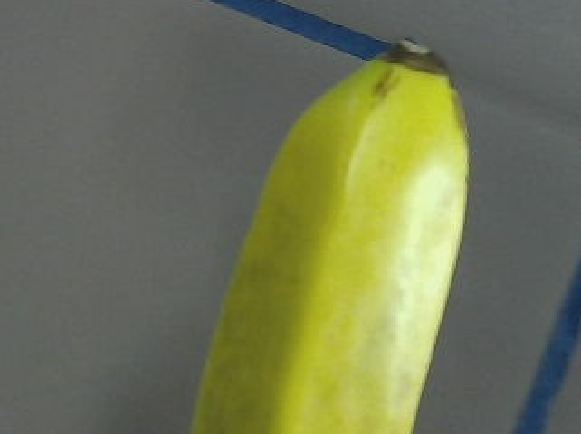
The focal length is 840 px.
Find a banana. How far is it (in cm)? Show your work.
Pixel: (335, 301)
Edge pixels: (227, 298), (433, 347)
Size in the image = sqrt((433 - 227)^2 + (347 - 298)^2) = 212 px
Real size: about 3.6 cm
Depth = focal length * real size / size in the image = 840 * 3.6 / 212 = 14.3 cm
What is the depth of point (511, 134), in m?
0.335
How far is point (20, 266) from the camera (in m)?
0.354
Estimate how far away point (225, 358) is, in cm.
14.6
